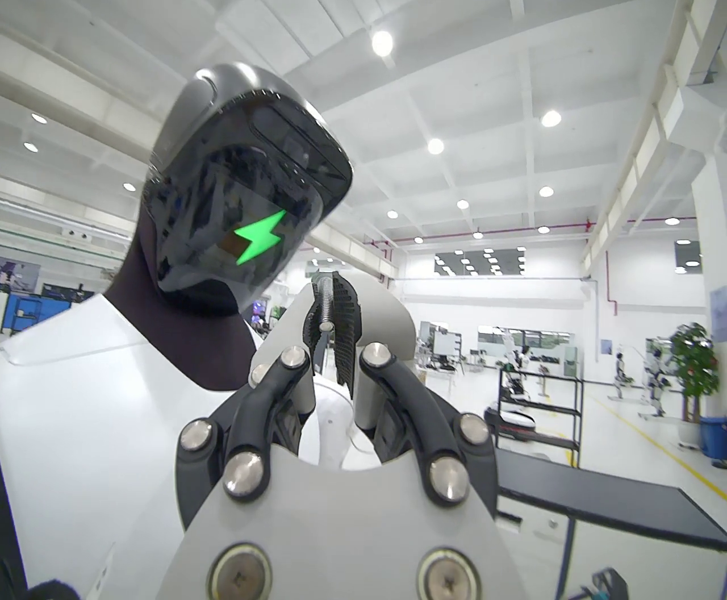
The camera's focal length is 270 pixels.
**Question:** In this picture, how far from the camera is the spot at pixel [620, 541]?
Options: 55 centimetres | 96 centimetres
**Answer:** 55 centimetres

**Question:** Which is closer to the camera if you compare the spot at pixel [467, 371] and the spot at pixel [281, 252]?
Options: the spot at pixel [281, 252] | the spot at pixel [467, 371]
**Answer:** the spot at pixel [281, 252]

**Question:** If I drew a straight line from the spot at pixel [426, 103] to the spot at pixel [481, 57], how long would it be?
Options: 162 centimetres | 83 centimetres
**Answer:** 83 centimetres

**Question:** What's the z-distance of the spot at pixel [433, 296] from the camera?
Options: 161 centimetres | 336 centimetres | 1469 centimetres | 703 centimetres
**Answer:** 703 centimetres

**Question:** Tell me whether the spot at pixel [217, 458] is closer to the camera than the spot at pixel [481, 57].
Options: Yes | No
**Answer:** Yes

